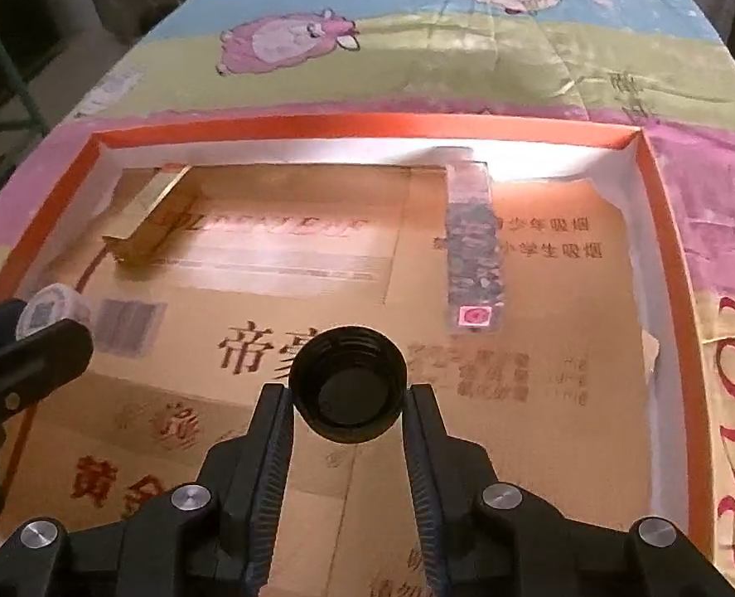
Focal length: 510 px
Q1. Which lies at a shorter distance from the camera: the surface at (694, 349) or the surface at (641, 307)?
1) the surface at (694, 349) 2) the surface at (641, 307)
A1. 1

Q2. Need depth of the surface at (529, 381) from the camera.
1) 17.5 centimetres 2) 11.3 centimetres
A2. 1

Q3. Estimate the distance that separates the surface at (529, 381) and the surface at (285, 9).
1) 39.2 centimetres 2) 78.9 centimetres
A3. 1

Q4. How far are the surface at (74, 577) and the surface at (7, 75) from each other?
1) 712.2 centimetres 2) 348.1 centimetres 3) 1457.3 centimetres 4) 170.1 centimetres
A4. 4

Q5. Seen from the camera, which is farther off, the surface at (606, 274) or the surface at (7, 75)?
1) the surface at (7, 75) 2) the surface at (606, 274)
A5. 1

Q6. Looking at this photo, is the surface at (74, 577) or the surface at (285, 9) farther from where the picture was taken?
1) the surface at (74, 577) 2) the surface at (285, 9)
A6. 2

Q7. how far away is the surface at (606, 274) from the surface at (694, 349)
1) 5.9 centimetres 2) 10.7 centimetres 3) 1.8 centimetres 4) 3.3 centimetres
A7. 1

